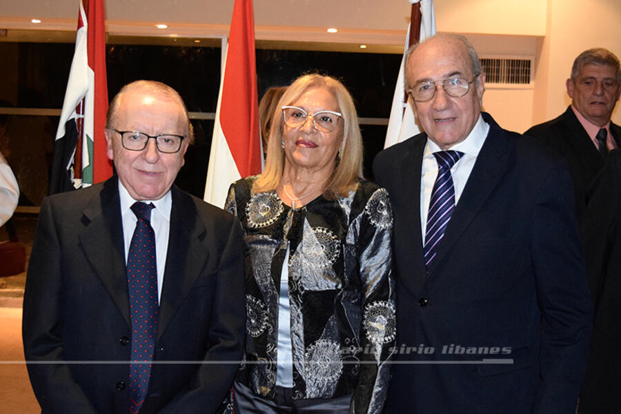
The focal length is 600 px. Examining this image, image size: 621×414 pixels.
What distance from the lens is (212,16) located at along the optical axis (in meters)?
5.20

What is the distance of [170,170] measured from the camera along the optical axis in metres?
1.89

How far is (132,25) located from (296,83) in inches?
150

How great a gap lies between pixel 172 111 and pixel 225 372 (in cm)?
82

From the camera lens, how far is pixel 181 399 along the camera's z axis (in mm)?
1779

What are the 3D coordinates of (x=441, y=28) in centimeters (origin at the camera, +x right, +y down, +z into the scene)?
(111, -151, 510)

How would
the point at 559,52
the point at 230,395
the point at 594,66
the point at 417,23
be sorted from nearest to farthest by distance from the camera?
the point at 230,395
the point at 417,23
the point at 594,66
the point at 559,52

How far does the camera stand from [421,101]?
207 cm

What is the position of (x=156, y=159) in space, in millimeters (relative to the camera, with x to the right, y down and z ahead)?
(-469, -146, 1832)

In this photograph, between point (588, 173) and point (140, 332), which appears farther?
point (588, 173)

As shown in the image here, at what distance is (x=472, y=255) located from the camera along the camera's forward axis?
1.89 metres

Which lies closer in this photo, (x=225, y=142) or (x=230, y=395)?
(x=230, y=395)

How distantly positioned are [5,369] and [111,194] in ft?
11.7

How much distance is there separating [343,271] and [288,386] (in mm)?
415

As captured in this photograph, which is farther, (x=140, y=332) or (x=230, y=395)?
(x=230, y=395)

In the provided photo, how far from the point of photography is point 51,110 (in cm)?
627

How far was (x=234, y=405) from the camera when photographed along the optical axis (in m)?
2.08

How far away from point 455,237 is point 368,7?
149 inches

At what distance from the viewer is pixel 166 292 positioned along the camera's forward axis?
5.89 ft

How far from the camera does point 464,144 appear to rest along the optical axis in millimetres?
2033

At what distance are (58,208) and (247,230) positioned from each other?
0.61 meters

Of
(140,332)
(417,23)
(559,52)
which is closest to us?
(140,332)

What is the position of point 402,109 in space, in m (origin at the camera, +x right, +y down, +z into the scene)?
(0.48, -0.51, 3.12)
